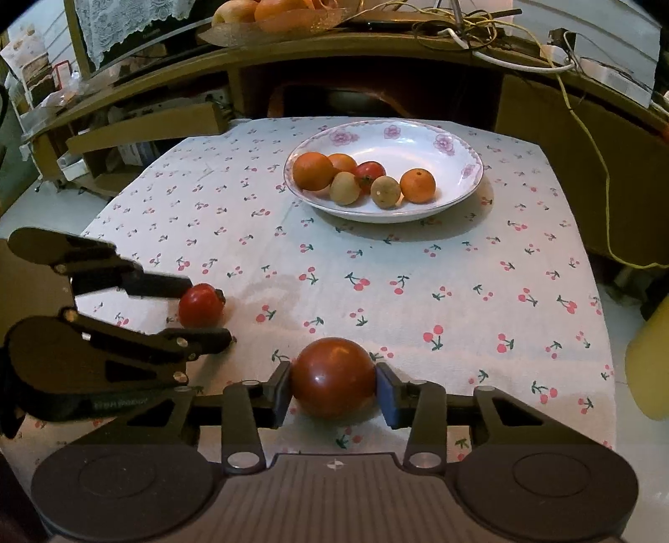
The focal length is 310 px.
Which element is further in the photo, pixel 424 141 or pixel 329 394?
pixel 424 141

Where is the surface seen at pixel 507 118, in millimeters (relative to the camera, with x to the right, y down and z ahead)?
(236, -242, 332)

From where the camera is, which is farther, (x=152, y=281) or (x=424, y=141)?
(x=424, y=141)

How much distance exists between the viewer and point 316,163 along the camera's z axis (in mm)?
242

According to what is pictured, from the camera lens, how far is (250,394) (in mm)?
99

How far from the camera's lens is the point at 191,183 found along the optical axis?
1.121 feet

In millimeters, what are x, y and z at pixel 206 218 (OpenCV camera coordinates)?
(-134, -78, 294)

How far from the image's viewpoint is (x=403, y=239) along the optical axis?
0.24m

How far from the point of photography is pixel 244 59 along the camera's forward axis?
345 millimetres

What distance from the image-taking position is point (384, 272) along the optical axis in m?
0.22

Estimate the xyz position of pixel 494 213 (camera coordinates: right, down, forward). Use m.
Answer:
(0.144, -0.073, 0.250)

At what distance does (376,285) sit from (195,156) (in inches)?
13.92

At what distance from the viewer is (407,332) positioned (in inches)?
7.45

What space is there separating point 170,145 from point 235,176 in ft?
1.73

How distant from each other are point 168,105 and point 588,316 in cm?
71.3

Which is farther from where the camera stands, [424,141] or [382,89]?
[382,89]

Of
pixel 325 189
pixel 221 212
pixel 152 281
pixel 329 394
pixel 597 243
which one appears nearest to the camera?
pixel 329 394

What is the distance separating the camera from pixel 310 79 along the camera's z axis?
1.431 ft

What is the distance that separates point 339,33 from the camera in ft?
1.17

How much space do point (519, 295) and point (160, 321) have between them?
0.893 ft

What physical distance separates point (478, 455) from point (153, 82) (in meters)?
0.63

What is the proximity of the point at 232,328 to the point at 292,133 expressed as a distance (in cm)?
31.6

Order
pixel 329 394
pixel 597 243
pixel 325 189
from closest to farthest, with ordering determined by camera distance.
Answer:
pixel 329 394 → pixel 325 189 → pixel 597 243
